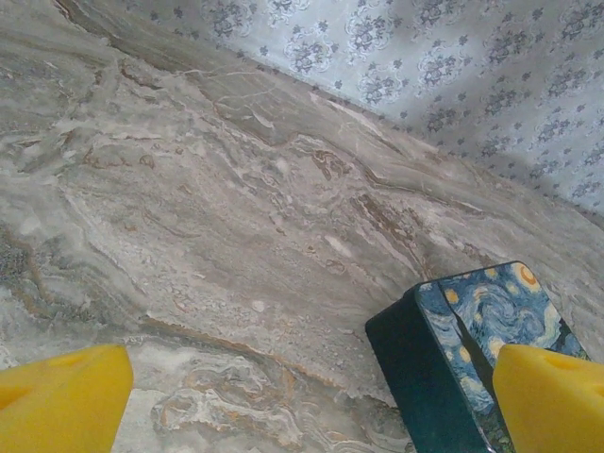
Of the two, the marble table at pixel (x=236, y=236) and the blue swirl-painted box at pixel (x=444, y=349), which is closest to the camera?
I'd say the blue swirl-painted box.
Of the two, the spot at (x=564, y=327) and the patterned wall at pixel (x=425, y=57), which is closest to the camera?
I'd say the spot at (x=564, y=327).
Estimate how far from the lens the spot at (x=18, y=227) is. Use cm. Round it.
That's 26 centimetres.
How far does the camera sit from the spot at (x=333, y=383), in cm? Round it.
Estimated at 30 centimetres.
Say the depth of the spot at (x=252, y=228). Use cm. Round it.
35 centimetres, roughly.
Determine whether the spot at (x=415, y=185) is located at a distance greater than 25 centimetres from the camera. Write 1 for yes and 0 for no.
1
